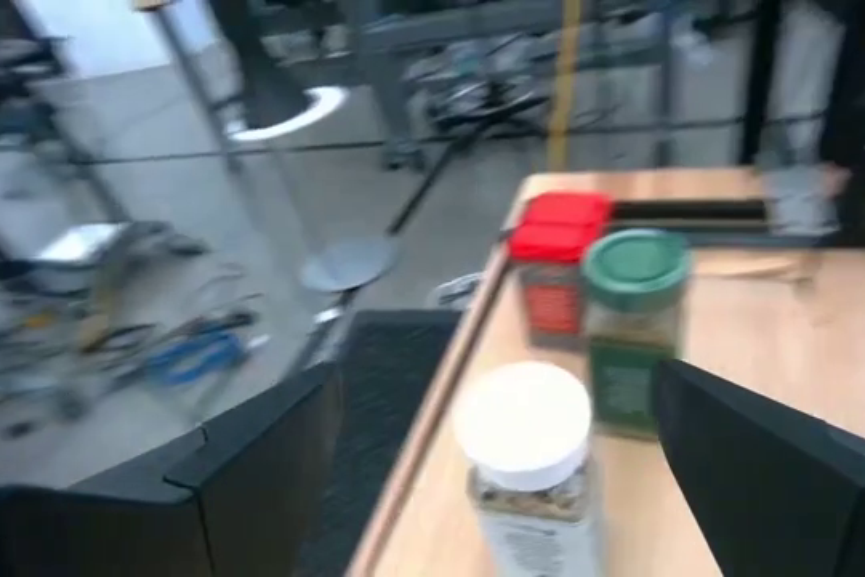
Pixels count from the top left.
Query: Scanning this photo from bottom to top, which of the small jar at (524, 407) or the green-lidded jar at (638, 258) do you reach last?
Result: The green-lidded jar.
Query: To line up the gripper with the green-lidded jar at (638, 258), which way, right or left, should the gripper be moved in the camera's view?
Result: Right.
Query: After mirroring the image left-to-right, which would appear higher, the small jar at (524, 407) or the green-lidded jar at (638, 258)?
Result: The green-lidded jar.
Query: Does the green-lidded jar at (638, 258) appear somewhere other than right of the photo's centre?
Result: No.
